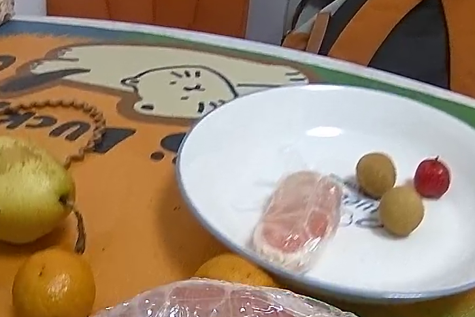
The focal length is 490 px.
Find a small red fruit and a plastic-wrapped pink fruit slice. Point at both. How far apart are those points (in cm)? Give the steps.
Small red fruit: at (432, 176), depth ≈ 29.0 cm
Plastic-wrapped pink fruit slice: at (298, 223), depth ≈ 23.9 cm
Difference in the image plane ≈ 9.8 cm
Depth difference = 29.0 - 23.9 = 5.1 cm
Straight-line distance = sqrt(difference in the image plane^2 + depth difference^2) = sqrt(9.8^2 + 5.1^2) = 11.0 cm
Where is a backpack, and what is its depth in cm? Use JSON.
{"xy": [400, 26], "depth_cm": 68.1}
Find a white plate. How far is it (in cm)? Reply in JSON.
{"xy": [232, 159], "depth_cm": 30.3}
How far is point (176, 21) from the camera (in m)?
1.085
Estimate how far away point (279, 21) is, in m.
1.106
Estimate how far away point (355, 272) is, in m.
0.247
